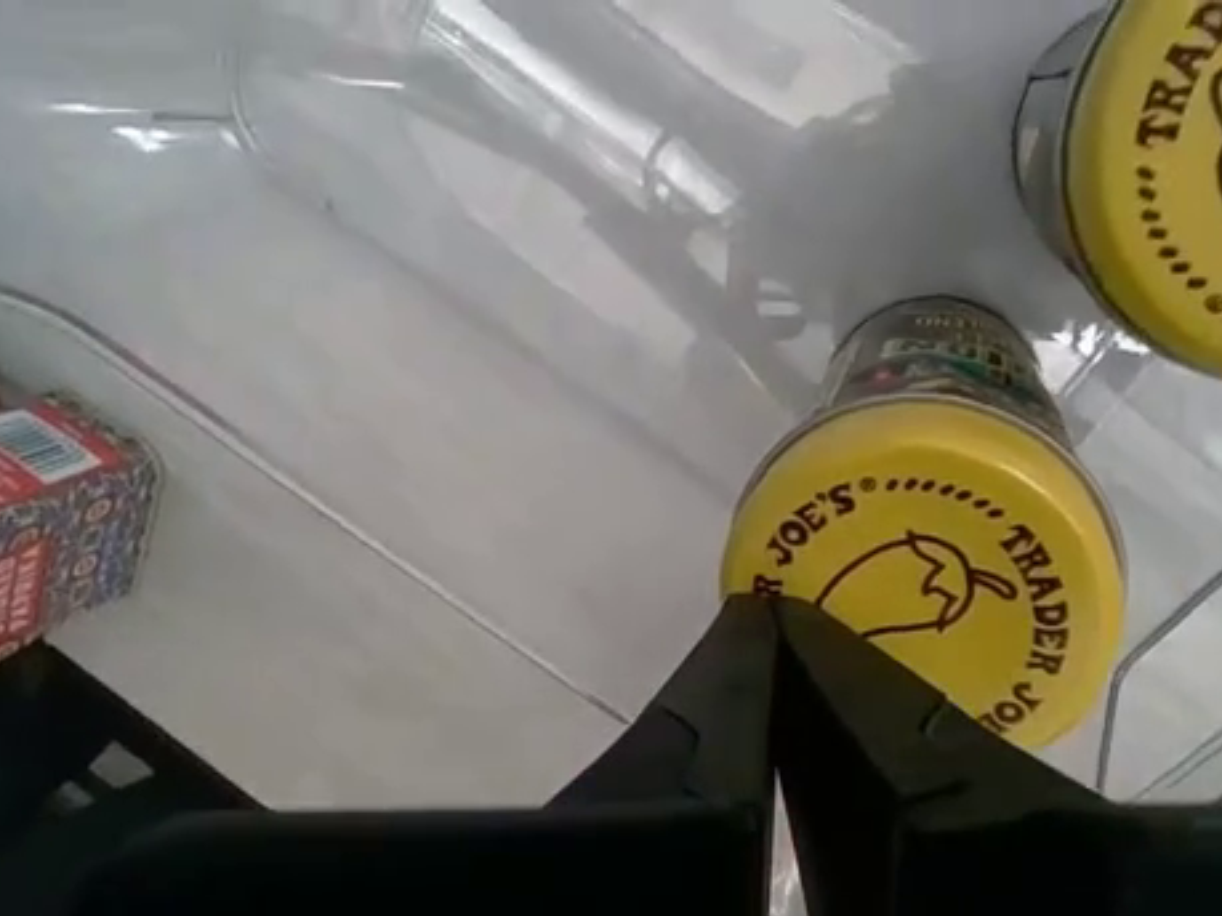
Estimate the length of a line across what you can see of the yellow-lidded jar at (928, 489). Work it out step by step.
Real size ≈ 4.3 cm
Edge pixels: (803, 425), (1125, 589)
Size in the image = √((1125 - 803)² + (589 - 425)²) = 361 px
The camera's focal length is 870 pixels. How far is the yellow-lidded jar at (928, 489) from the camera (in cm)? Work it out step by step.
Depth = focal length · real size / size in the image = 870 · 4.3 / 361 = 10.4 cm
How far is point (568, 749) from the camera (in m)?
0.273
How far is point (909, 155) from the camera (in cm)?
19.0
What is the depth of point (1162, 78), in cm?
7.9
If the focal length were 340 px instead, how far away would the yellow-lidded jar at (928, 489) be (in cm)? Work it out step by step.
Depth = focal length · real size / size in the image = 340 · 4.3 / 361 = 4.0 cm
